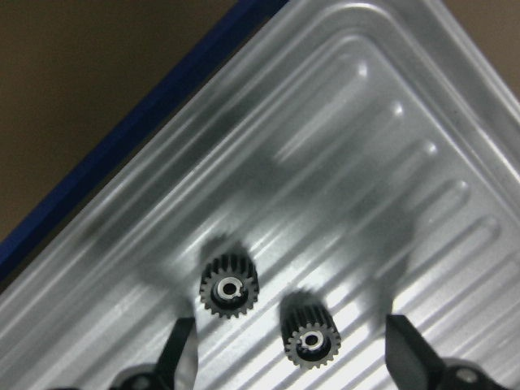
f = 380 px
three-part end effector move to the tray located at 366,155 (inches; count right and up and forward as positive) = (1, 3, -1)
